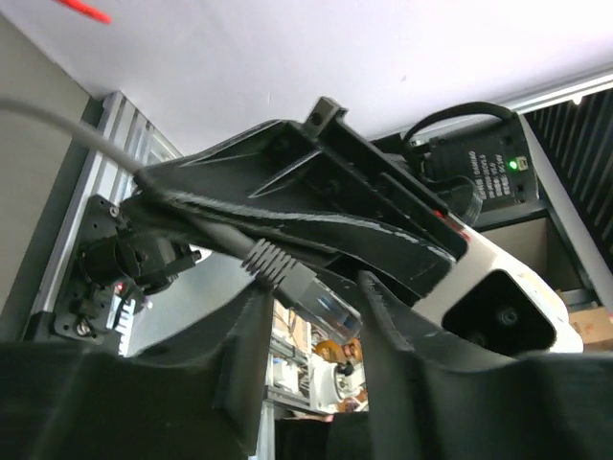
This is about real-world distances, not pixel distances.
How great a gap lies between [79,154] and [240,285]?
0.46 m

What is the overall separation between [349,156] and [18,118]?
47.6cm

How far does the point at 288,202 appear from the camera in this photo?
0.14m

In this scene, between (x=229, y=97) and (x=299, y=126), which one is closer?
(x=299, y=126)

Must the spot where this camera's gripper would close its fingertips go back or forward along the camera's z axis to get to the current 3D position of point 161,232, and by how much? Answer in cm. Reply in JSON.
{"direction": "back", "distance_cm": 3.1}

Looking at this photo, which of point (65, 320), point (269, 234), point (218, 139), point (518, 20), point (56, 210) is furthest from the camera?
point (218, 139)

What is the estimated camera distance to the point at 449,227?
160 millimetres

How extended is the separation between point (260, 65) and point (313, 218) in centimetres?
55.4

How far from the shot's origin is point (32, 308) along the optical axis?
0.41 meters

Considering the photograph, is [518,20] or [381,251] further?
[518,20]

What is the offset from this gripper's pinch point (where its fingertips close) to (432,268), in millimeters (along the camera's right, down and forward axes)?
(49, -3, 5)

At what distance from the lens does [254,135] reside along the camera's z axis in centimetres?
15.5

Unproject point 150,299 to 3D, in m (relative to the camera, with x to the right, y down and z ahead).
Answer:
(-0.252, 0.108, 0.584)

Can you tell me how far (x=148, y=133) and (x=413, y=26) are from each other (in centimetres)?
48.9

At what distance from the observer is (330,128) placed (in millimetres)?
177

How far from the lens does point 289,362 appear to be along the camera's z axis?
0.99 metres

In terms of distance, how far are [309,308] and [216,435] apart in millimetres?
55

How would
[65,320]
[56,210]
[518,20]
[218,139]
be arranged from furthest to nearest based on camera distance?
1. [218,139]
2. [518,20]
3. [56,210]
4. [65,320]

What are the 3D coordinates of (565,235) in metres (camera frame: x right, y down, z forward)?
(2.509, 0.047, 3.655)

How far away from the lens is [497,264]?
17.2 cm

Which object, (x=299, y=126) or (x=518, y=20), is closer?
(x=299, y=126)

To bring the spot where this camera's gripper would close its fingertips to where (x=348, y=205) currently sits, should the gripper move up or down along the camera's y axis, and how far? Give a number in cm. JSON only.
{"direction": "up", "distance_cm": 3.0}

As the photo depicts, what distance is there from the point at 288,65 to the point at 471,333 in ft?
1.84

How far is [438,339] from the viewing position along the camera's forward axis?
0.260 ft

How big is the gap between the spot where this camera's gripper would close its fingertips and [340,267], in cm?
1.3

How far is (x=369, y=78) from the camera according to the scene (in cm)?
64.9

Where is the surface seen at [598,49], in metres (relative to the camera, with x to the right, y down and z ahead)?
(0.486, -0.307, 0.628)
